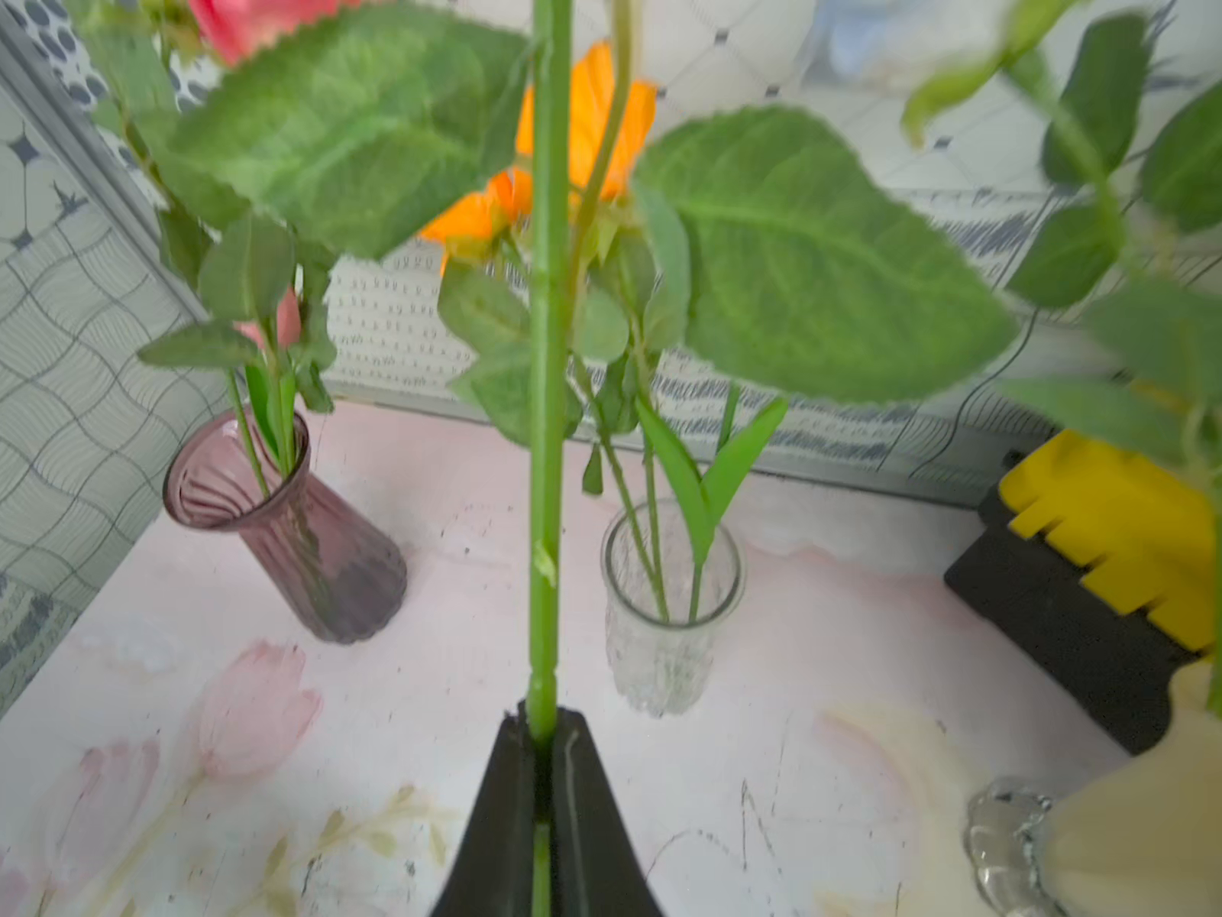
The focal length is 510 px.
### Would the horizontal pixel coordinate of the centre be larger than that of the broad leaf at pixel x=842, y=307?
no

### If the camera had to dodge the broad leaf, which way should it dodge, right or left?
left

